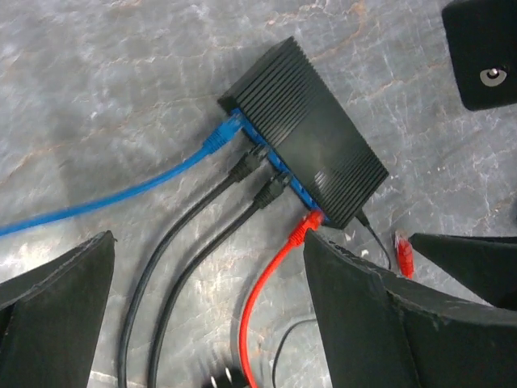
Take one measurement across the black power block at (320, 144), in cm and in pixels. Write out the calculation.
Actual size ~ 14.0 cm
Endpoints: (252, 66), (368, 199)
Size in pixels = sqrt((368 - 252)**2 + (199 - 66)**2) = 176 px
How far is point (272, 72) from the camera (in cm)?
24.5
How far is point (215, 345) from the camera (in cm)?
28.0
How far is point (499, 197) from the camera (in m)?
0.380
